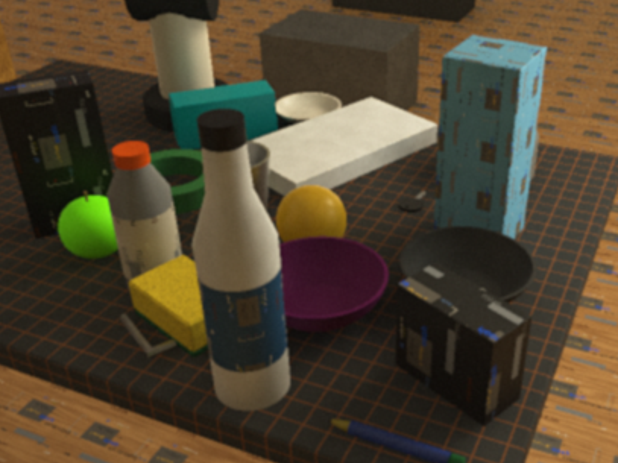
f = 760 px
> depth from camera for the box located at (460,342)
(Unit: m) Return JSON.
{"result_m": 0.546}
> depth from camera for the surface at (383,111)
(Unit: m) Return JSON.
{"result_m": 1.002}
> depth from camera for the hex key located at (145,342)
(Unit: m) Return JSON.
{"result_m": 0.660}
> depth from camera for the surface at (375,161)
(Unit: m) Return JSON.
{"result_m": 0.915}
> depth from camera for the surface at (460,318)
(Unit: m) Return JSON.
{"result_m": 0.542}
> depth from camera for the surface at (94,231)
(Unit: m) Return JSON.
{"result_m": 0.748}
